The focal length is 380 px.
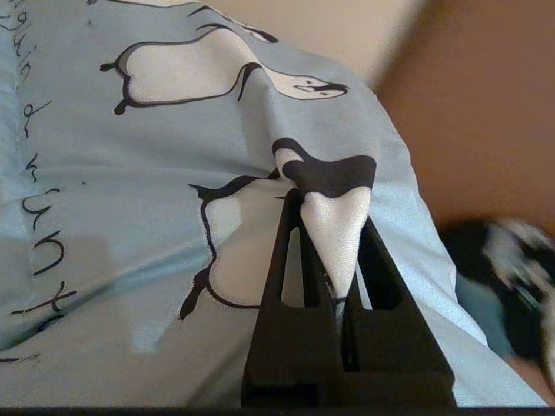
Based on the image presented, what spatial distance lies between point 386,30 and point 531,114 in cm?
27.5

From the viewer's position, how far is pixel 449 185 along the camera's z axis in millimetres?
735

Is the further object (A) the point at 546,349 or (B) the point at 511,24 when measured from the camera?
(A) the point at 546,349

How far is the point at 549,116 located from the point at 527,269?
0.340 meters

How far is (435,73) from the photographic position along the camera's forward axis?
567 mm

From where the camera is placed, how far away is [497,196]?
736 millimetres

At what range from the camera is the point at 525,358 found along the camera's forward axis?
2.384 feet

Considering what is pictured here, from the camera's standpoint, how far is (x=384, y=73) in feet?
1.972

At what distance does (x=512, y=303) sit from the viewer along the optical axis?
749 millimetres

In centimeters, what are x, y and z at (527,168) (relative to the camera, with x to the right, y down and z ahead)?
(46.1, -7.3, 66.8)

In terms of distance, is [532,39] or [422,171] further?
[422,171]

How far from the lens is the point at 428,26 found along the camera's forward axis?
0.523m

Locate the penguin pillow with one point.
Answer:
(153,173)

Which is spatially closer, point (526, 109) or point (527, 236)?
point (526, 109)

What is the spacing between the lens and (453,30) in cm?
51.4

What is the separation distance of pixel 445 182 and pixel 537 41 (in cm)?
29.4

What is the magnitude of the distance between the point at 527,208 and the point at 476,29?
41.8cm

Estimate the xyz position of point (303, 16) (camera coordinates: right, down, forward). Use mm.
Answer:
(39, -286, 558)
